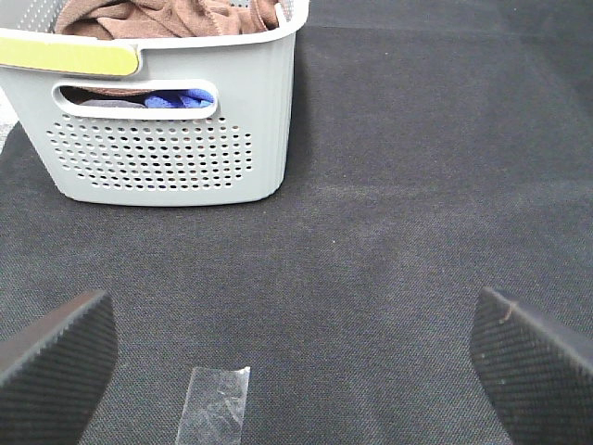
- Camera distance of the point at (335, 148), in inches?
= 20.7
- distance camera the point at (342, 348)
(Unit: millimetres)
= 370
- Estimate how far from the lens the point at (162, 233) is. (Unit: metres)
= 0.440
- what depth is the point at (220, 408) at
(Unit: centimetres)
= 33.7
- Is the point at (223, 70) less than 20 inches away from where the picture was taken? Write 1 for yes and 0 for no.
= 1
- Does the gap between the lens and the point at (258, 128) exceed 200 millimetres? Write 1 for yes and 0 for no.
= 1
